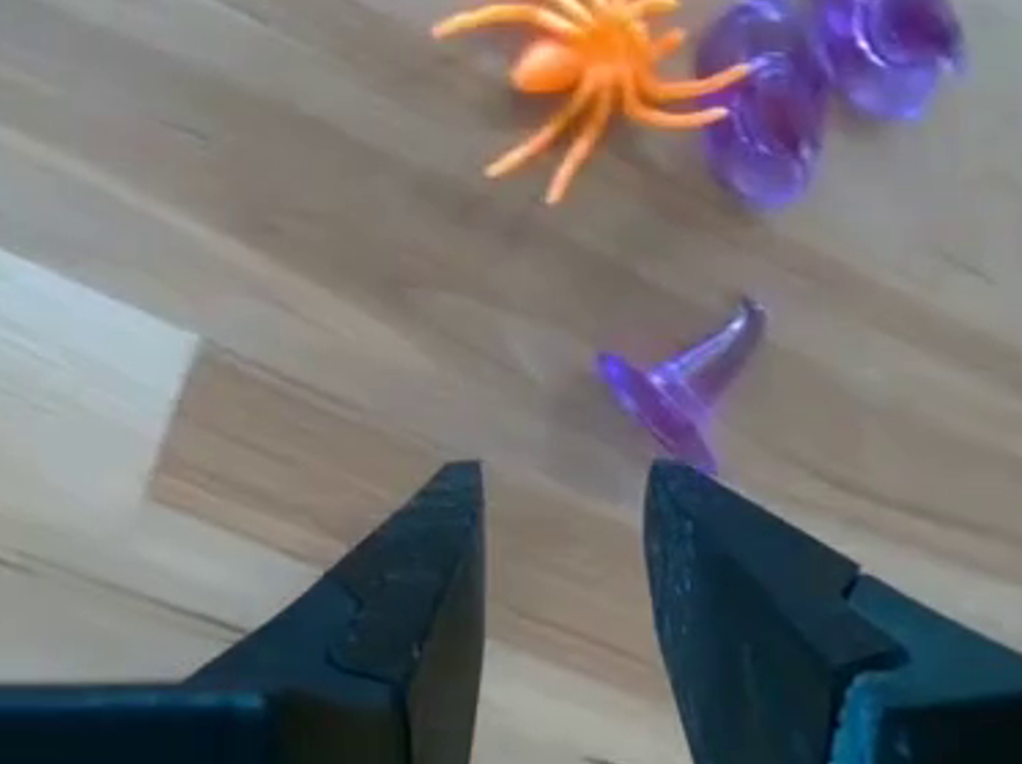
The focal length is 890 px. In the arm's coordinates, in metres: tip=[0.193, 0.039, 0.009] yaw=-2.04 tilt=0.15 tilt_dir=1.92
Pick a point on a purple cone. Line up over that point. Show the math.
Purple cone: pixel (678, 387)
Spot straight below the gripper: (583, 406)
Error right in the picture ≈ 0.014 m
Error up in the picture ≈ 0.004 m
Picture right, in the arm's axes = (cos(yaw), sin(yaw)) = (cos(-2.04), sin(-2.04)) = (-0.452, -0.892)
Picture up, in the arm's axes = (-sin(yaw), cos(yaw)) = (0.892, -0.452)
Move = error right × picture right + error up × picture up = 0.014 × (-0.452, -0.892) + 0.004 × (0.892, -0.452) = (-0.003, -0.014) m
Target = tip + move = (0.193, 0.039) + (-0.003, -0.014) = (0.190, 0.025) m
Length of the move = √((-0.003)² + (-0.014)²) = 0.014 m
Lined up already (within 0.02 m)? 0.014 < 0.02, so yes
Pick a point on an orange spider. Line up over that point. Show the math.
Orange spider: pixel (590, 42)
Spot straight below the gripper: (583, 406)
Error right in the picture ≈ -0.001 m
Error up in the picture ≈ 0.051 m
Picture right, in the arm's axes = (cos(yaw), sin(yaw)) = (cos(-2.04), sin(-2.04)) = (-0.452, -0.892)
Picture up, in the arm's axes = (-sin(yaw), cos(yaw)) = (0.892, -0.452)
Move = error right × picture right + error up × picture up = -0.001 × (-0.452, -0.892) + 0.051 × (0.892, -0.452) = (0.046, -0.022) m
Target = tip + move = (0.193, 0.039) + (0.046, -0.022) = (0.239, 0.017) m
Length of the move = √(0.046² + (-0.022)²) = 0.051 m
Lined up already (within 0.02 m)? 0.051 ≥ 0.02, so no
